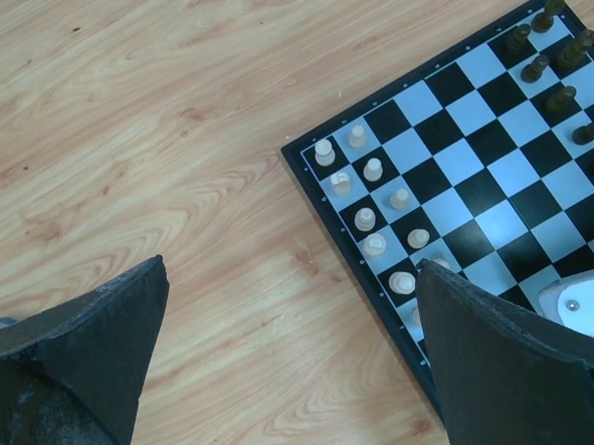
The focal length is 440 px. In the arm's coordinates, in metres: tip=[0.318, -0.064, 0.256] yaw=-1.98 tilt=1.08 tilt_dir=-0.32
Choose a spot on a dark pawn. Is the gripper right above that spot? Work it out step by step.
Dark pawn: at (587, 132)
Where the gripper would land: (335, 286)
Offset right in the picture ≈ 0.205 m
Offset up in the picture ≈ 0.122 m
Picture right, in the arm's axes = (cos(yaw), sin(yaw)) = (cos(-1.98), sin(-1.98)) = (-0.398, -0.917)
Picture up, in the arm's axes = (-sin(yaw), cos(yaw)) = (0.917, -0.398)
Move = offset right * picture right + offset up * picture up = 0.205 * (-0.398, -0.917) + 0.122 * (0.917, -0.398) = (0.030, -0.237) m
Goal = tip + move = (0.318, -0.064) + (0.030, -0.237) = (0.348, -0.301) m
Length of the move = sqrt(0.030^2 + (-0.237)^2) = 0.239 m
Lined up (within 0.02 m)? 0.239 >= 0.02, so no
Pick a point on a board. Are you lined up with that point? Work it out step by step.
Board: at (511, 205)
Where the gripper would land: (335, 286)
Offset right in the picture ≈ 0.149 m
Offset up in the picture ≈ 0.067 m
Picture right, in the arm's axes = (cos(yaw), sin(yaw)) = (cos(-1.98), sin(-1.98)) = (-0.398, -0.917)
Picture up, in the arm's axes = (-sin(yaw), cos(yaw)) = (0.917, -0.398)
Move = offset right * picture right + offset up * picture up = 0.149 * (-0.398, -0.917) + 0.067 * (0.917, -0.398) = (0.002, -0.163) m
Goal = tip + move = (0.318, -0.064) + (0.002, -0.163) = (0.320, -0.227) m
Length of the move = sqrt(0.002^2 + (-0.163)^2) = 0.163 m
Lined up (within 0.02 m)? 0.163 >= 0.02, so no
